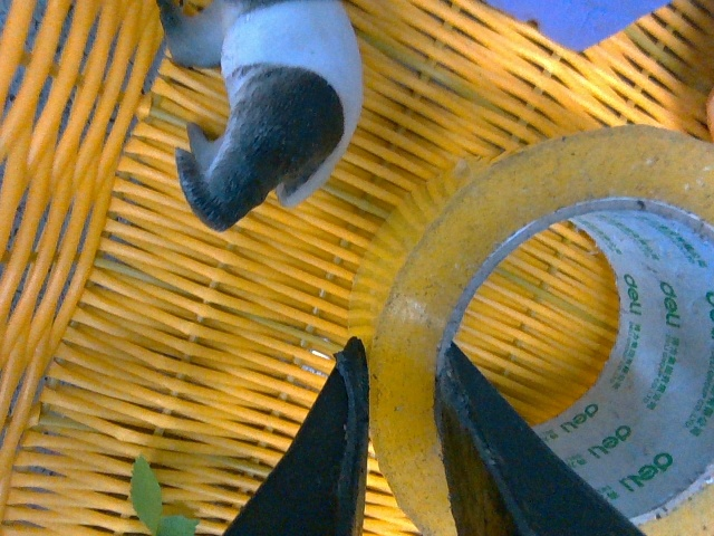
Point to the tape, then give the depth in m. Not visible? Then just say 'none'. -> (524, 190), 0.089 metres
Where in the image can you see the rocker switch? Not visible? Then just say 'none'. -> none
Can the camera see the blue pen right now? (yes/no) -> No
Is distance camera to the spot at (223, 212) smaller than 0.2 metres? (yes/no) -> Yes
Of the two, the spot at (138, 201) and the spot at (694, 240), which one is farther back? Answer in a sentence. -> Of the spot at (138, 201) and the spot at (694, 240), the one with the larger depth is the spot at (138, 201).
